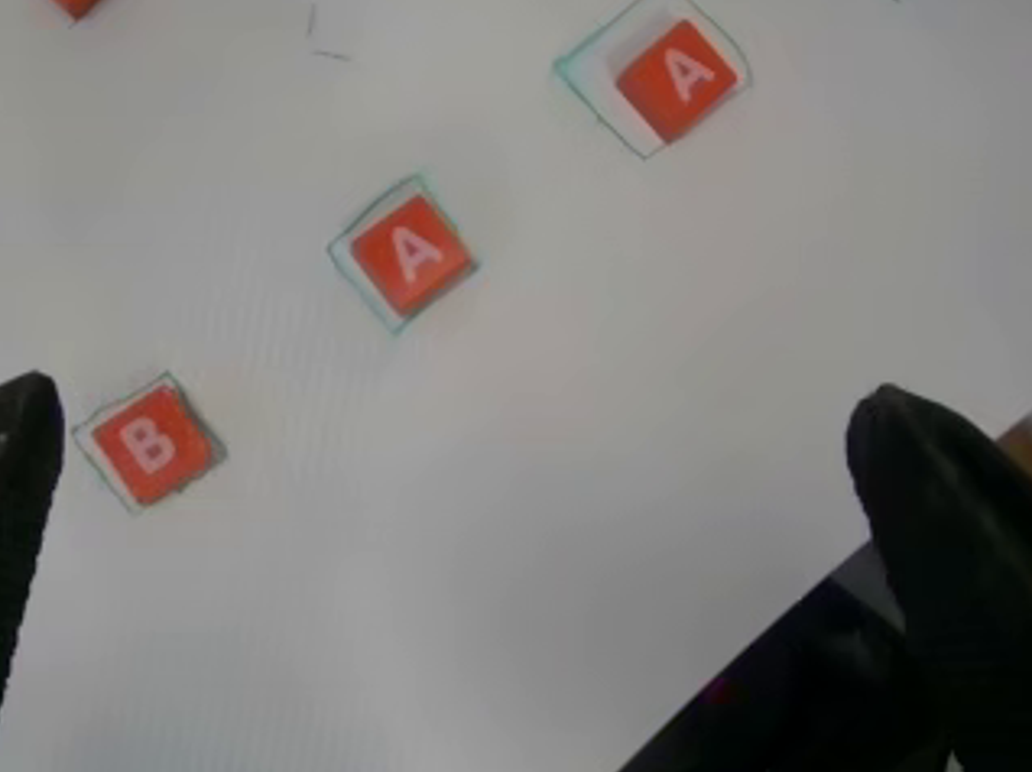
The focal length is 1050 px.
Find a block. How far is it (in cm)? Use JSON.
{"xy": [679, 79], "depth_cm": 37.0}
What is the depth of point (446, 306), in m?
0.374
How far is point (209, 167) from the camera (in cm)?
37.0
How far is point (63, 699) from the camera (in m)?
0.356
